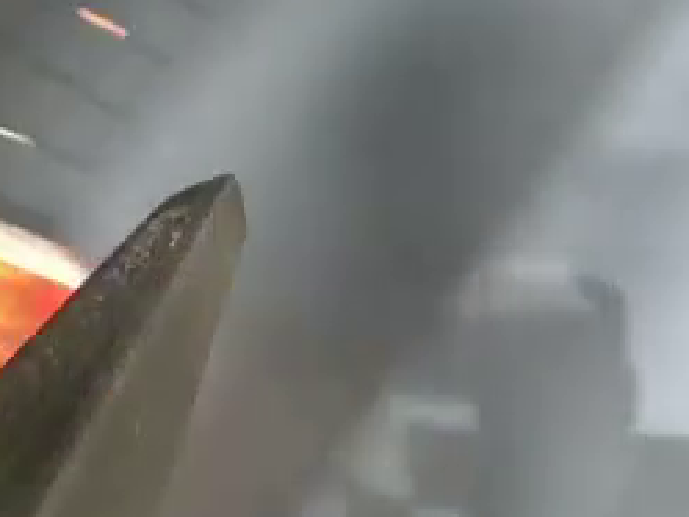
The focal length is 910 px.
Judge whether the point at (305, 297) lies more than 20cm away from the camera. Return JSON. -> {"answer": true}
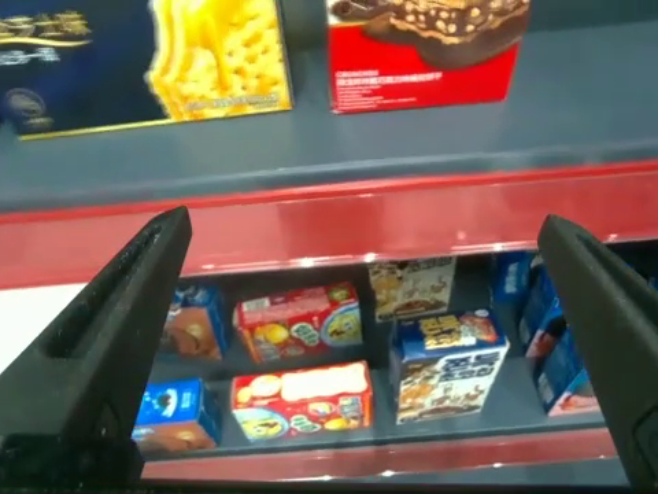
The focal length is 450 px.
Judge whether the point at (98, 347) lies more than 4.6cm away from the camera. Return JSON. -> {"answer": true}
